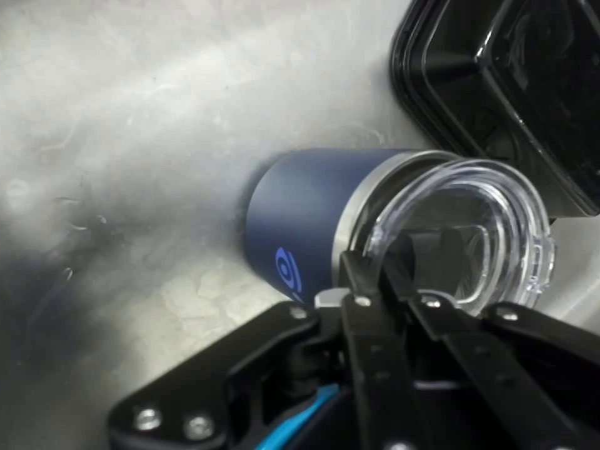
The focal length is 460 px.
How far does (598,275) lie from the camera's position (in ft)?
1.457

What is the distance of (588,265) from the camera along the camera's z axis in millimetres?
435

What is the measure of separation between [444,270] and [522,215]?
40mm

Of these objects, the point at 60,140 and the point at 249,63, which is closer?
the point at 60,140

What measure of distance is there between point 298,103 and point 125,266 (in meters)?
0.131

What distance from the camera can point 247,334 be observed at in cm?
11.0

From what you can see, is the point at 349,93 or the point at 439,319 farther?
the point at 349,93

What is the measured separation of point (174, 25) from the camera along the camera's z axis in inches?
8.87

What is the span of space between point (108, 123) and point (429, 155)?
0.149 metres

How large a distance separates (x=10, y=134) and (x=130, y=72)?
0.198 feet

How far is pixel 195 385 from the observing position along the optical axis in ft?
0.302

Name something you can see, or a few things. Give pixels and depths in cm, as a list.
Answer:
- satiny metal sink (110, 131): 22.0 cm
- smooth matt cup (302, 204): 21.1 cm
- lid (466, 232): 19.3 cm

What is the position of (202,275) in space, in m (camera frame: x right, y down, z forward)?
(-0.054, 0.028, 0.254)

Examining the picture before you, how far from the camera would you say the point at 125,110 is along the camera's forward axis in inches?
8.71

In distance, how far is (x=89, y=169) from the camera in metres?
0.218

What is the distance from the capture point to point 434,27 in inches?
11.42

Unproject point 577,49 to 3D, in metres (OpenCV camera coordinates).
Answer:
(0.178, -0.113, 0.300)

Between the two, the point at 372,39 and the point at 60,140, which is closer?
the point at 60,140
